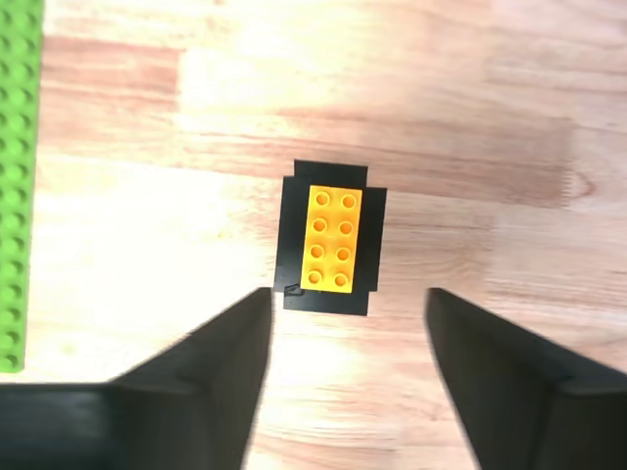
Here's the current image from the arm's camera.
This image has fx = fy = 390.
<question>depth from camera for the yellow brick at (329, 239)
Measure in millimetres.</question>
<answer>approx. 241 millimetres</answer>
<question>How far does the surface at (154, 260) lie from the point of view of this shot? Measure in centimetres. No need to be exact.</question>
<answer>approx. 26 centimetres</answer>
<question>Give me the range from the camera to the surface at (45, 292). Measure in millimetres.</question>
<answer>approx. 264 millimetres</answer>
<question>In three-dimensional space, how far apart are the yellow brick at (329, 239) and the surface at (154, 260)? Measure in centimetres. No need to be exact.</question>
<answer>approx. 12 centimetres</answer>
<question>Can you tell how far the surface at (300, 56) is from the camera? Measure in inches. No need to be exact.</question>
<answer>approx. 10 inches</answer>
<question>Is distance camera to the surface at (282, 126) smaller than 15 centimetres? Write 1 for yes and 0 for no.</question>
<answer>0</answer>
